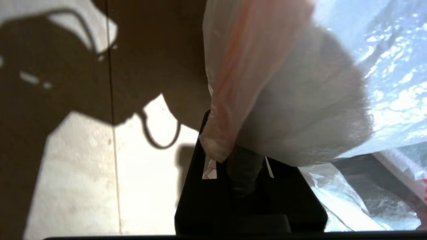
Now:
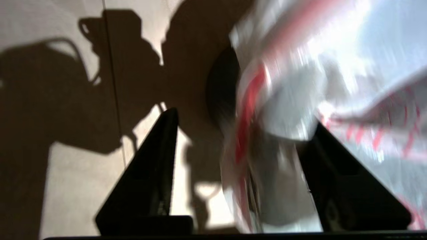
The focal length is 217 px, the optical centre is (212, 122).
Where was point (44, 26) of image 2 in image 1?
out of view
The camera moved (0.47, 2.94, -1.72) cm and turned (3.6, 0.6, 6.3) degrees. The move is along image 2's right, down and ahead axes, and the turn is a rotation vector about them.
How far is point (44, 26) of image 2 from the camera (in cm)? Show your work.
Match in image 1: out of view, so can't triangulate
Estimated depth ≈ 28.5 cm
